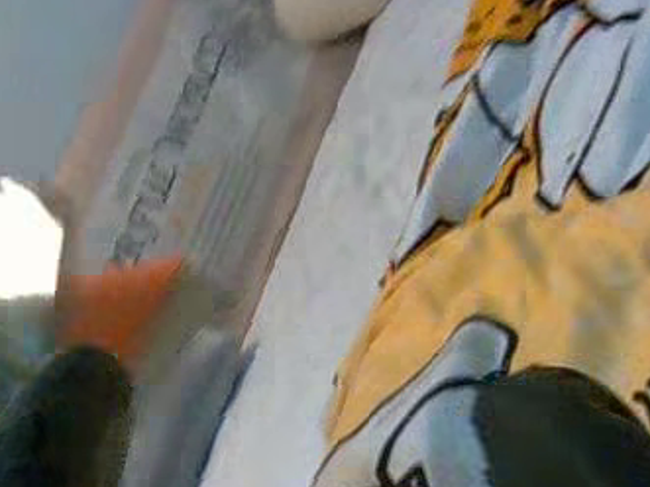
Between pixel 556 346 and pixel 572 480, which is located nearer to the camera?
pixel 572 480

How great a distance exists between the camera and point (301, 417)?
85.7 cm

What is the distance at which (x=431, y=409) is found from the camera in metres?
0.377

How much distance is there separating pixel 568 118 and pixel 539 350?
192mm

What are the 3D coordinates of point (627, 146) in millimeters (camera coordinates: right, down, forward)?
(151, -48, 423)

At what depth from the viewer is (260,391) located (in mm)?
1136

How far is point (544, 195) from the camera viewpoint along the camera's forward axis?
492 millimetres

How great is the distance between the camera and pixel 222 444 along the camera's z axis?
120.2cm

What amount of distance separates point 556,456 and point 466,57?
71.8 cm

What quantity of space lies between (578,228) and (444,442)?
13.3 centimetres

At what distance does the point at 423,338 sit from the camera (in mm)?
459

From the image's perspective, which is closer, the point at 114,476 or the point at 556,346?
the point at 114,476

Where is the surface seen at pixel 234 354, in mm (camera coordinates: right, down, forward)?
(-150, 183, 1292)

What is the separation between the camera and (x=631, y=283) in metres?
0.354

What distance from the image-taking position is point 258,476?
935 millimetres

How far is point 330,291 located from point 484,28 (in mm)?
358

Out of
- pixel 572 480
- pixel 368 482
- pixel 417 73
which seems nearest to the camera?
pixel 572 480

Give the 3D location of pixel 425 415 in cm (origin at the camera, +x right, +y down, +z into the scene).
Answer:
(4.7, 8.1, 37.5)

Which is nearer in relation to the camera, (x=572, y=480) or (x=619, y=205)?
(x=572, y=480)

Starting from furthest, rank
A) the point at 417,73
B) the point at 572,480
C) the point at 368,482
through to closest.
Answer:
the point at 417,73, the point at 368,482, the point at 572,480

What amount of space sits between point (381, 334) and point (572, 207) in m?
0.138

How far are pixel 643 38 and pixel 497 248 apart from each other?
134mm

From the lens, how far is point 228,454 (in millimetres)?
1149
